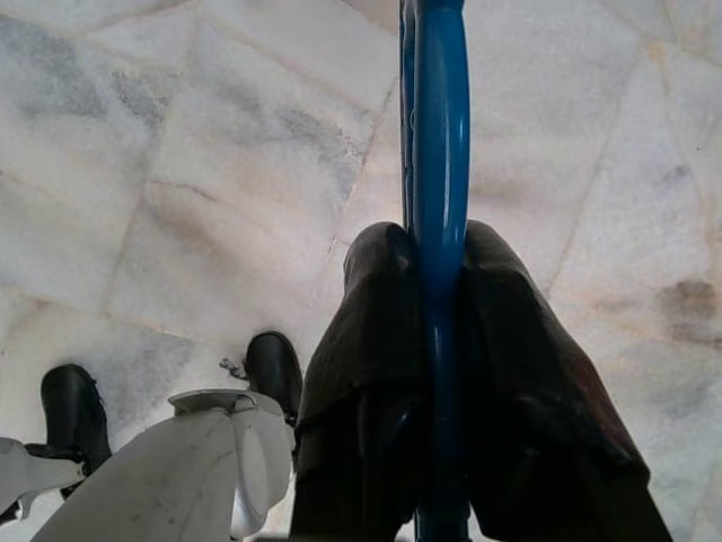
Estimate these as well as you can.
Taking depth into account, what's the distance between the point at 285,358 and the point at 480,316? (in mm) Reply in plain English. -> Going straight from the point at 285,358 to the point at 480,316 covers 591 millimetres.
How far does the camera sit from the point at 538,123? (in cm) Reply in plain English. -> Measured from the camera, the point at 538,123 is 67 centimetres away.
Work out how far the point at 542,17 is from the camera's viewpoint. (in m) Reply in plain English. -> The camera is separated from the point at 542,17 by 0.66 metres.
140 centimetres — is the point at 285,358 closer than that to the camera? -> yes
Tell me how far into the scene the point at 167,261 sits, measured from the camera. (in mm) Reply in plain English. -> From the lens, the point at 167,261 is about 632 millimetres away.
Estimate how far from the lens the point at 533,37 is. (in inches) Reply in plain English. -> From the lens, the point at 533,37 is about 26 inches away.
